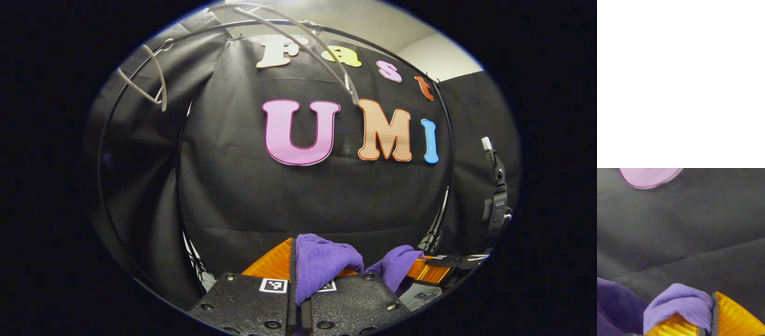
The image puts the surface at <740, 259> at a depth of 20.0 inches.
Looking through the camera, the surface at <599, 196> is about 19.5 inches away.
Measured point to point, the surface at <756, 303> and the surface at <655, 214> are 21.2 inches apart.
Depth comparison of the surface at <756, 303> and the surface at <684, 329>: the farther is the surface at <756, 303>.
The camera sees the surface at <655, 214> at a depth of 20.5 inches.
From where the picture was taken, the surface at <741, 213> is about 18.0 inches away.
The distance from the camera to the surface at <700, 233> is 20.0 inches.
Measured in 3D, the distance from the surface at <740, 259> to the surface at <684, 329> is 18.0 inches.
